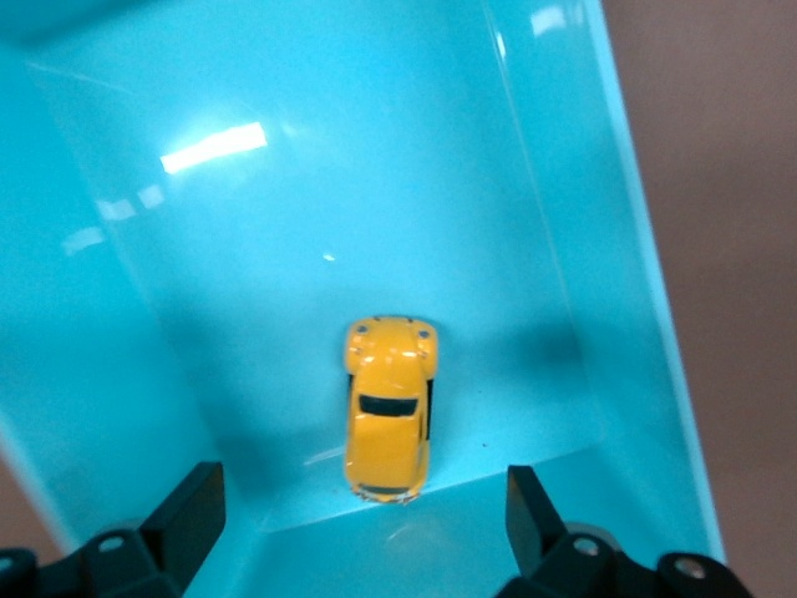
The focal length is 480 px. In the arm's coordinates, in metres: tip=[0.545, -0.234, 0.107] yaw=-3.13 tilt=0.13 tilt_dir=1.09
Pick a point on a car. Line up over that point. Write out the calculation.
Car: at (391, 351)
Spot straight below the gripper: (387, 386)
Offset right in the picture: about 0.002 m
Offset up in the picture: about 0.015 m
Picture right, in the arm's axes = (cos(yaw), sin(yaw)) = (cos(-3.13), sin(-3.13)) = (-1.000, -0.012)
Picture up, in the arm's axes = (-sin(yaw), cos(yaw)) = (0.012, -1.000)
Move = offset right * picture right + offset up * picture up = 0.002 * (-1.000, -0.012) + 0.015 * (0.012, -1.000) = (-0.002, -0.015) m
Goal = tip + move = (0.545, -0.234) + (-0.002, -0.015) = (0.543, -0.249) m
Length of the move = sqrt((-0.002)^2 + (-0.015)^2) = 0.015 m
Lined up before the move (within 0.02 m)? 0.015 < 0.02, so yes
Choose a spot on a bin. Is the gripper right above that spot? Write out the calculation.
Bin: at (237, 180)
Spot straight below the gripper: (387, 386)
Offset right in the picture: about -0.077 m
Offset up in the picture: about 0.101 m
Picture right, in the arm's axes = (cos(yaw), sin(yaw)) = (cos(-3.13), sin(-3.13)) = (-1.000, -0.012)
Picture up, in the arm's axes = (-sin(yaw), cos(yaw)) = (0.012, -1.000)
Move = offset right * picture right + offset up * picture up = -0.077 * (-1.000, -0.012) + 0.101 * (0.012, -1.000) = (0.078, -0.100) m
Goal = tip + move = (0.545, -0.234) + (0.078, -0.100) = (0.623, -0.334) m
Length of the move = sqrt(0.078^2 + (-0.100)^2) = 0.127 m
Lined up (within 0.02 m)? 0.127 >= 0.02, so no
